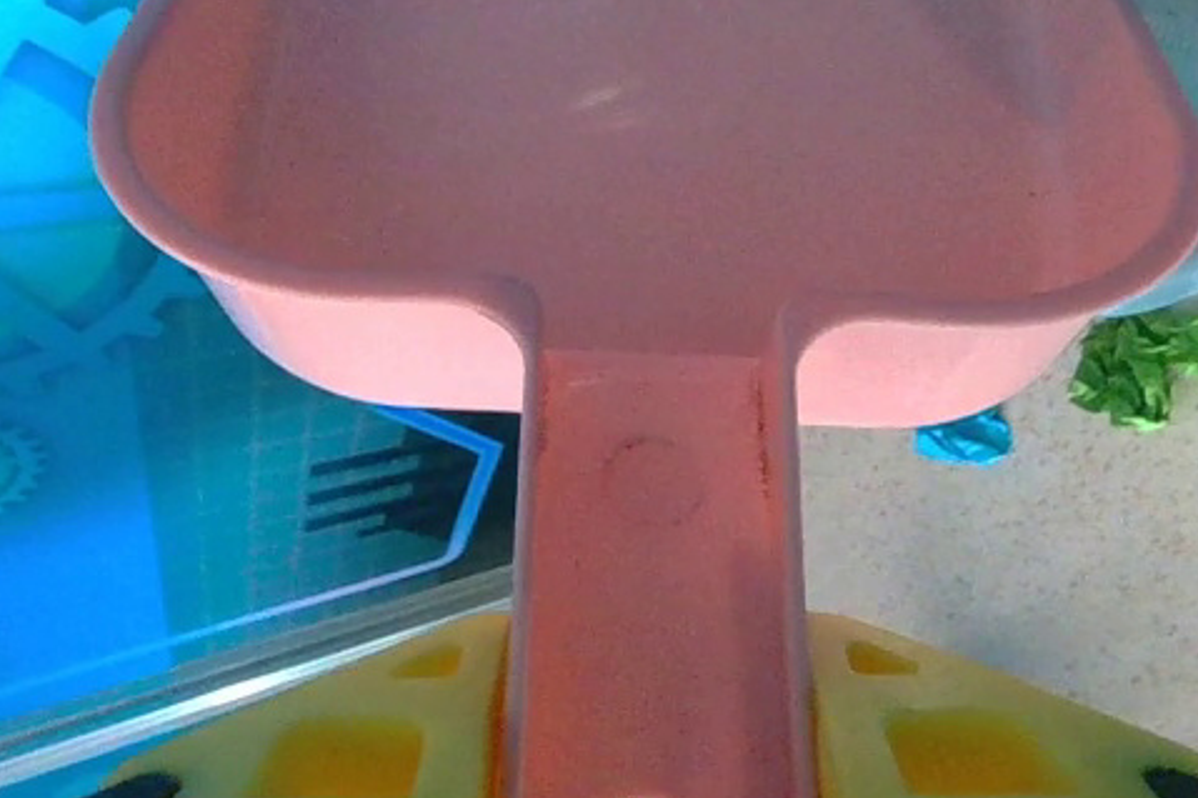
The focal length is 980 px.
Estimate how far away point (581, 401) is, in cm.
9.9
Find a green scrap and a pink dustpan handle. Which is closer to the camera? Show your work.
Green scrap: pixel (1134, 356), depth ≈ 42.8 cm
Pink dustpan handle: pixel (656, 656), depth ≈ 8.6 cm
Depths: 8.6 < 42.8
Answer: pink dustpan handle
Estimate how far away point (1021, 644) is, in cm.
54.1
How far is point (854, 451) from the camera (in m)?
0.64
